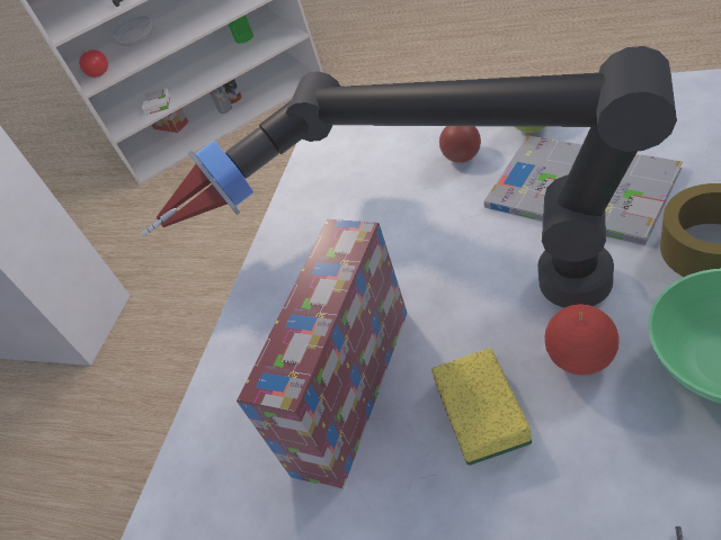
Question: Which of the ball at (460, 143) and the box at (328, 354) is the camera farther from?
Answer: The ball.

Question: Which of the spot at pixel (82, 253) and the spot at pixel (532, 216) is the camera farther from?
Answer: The spot at pixel (82, 253).

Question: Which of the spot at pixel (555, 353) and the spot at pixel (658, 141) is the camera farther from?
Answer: The spot at pixel (555, 353).

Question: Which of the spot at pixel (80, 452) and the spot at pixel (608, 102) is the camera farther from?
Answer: The spot at pixel (80, 452).

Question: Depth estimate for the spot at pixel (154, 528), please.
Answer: Roughly 69.0 centimeters.

